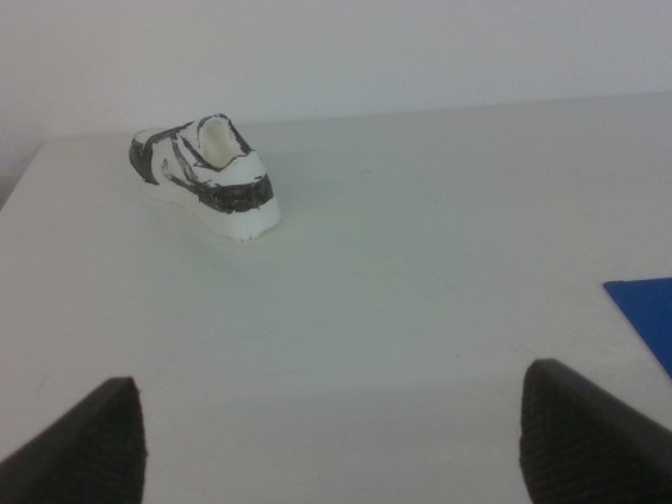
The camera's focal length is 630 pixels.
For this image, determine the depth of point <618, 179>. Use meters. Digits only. 0.527
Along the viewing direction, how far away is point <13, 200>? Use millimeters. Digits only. 521
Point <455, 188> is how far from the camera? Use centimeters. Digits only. 51.5
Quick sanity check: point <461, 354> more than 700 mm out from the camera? No.
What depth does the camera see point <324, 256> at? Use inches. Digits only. 17.1
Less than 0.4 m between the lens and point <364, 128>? No.
